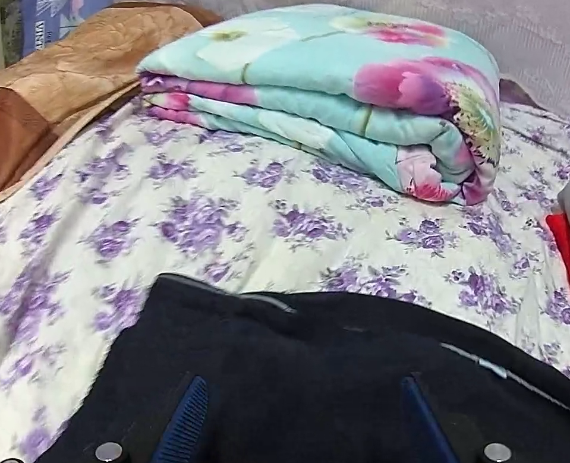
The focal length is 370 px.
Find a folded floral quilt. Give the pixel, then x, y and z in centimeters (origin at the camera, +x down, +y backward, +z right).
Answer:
[336,95], at (-14.1, -35.9, 5.1)

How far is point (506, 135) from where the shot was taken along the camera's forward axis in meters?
0.520

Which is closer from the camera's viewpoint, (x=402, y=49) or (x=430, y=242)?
(x=430, y=242)

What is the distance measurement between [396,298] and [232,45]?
34.9 cm

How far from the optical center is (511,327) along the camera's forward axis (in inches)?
9.18

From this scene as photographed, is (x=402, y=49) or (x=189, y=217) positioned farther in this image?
(x=402, y=49)

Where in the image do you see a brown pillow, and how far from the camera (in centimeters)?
(27,95), 34.9 centimeters

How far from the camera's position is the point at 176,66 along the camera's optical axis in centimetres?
40.9

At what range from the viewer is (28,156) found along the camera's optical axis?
34.2 cm

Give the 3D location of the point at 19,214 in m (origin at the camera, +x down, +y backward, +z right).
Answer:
(-0.027, -0.287, -0.256)

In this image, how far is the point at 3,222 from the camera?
27.9 centimetres

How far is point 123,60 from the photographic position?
1.582ft

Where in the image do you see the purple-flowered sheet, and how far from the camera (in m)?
[128, 232], 0.278 m

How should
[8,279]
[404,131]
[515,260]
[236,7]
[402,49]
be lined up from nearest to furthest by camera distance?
[8,279] → [515,260] → [404,131] → [402,49] → [236,7]

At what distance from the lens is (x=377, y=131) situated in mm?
348

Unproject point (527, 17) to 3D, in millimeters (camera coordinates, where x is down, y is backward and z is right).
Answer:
(-419, -477, 426)

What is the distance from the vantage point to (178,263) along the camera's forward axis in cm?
25.8

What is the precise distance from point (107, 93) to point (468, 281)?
0.488m

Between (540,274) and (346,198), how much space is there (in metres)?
0.203

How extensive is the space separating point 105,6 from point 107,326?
0.909m
